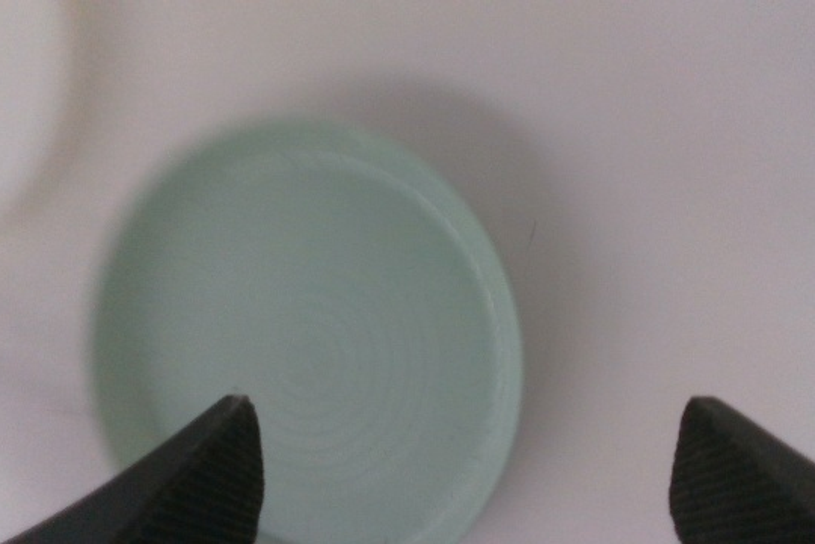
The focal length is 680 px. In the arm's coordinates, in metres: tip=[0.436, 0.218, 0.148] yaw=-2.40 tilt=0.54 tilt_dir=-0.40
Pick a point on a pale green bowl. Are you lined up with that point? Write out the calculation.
Pale green bowl: pixel (305, 286)
Where the gripper would land: (536, 413)
Error right in the picture ≈ -0.090 m
Error up in the picture ≈ 0.048 m
Picture right, in the arm's axes = (cos(yaw), sin(yaw)) = (cos(-2.40), sin(-2.40)) = (-0.737, -0.675)
Picture up, in the arm's axes = (-sin(yaw), cos(yaw)) = (0.675, -0.737)
Move = error right × picture right + error up × picture up = -0.090 × (-0.737, -0.675) + 0.048 × (0.675, -0.737) = (0.099, 0.025) m
Target = tip + move = (0.436, 0.218) + (0.099, 0.025) = (0.535, 0.243) m
Length of the move = √(0.099² + 0.025²) = 0.102 m
Lined up (within 0.02 m)? 0.102 ≥ 0.02, so no
